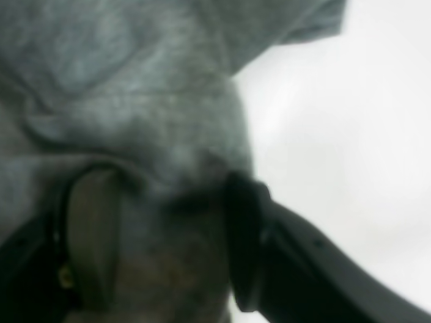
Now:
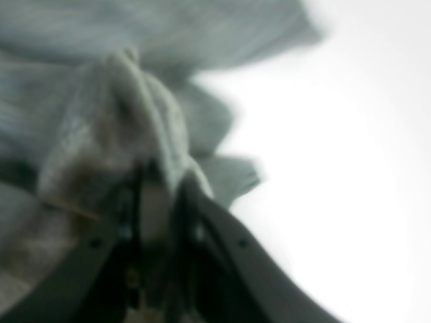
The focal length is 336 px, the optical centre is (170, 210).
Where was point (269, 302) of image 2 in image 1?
on the gripper
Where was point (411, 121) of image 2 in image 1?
out of view
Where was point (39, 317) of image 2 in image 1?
on the gripper
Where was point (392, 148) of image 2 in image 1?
out of view
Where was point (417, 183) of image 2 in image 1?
out of view
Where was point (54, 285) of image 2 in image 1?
on the gripper
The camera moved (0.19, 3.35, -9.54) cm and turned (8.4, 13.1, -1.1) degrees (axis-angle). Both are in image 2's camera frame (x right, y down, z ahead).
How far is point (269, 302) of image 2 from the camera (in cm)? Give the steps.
Same point in image 1: it moves with the camera, so can't triangulate
Depth ≈ 6.4 cm
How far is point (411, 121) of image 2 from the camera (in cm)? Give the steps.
Same point in image 1: out of view, so can't triangulate
Depth ≈ 31.0 cm
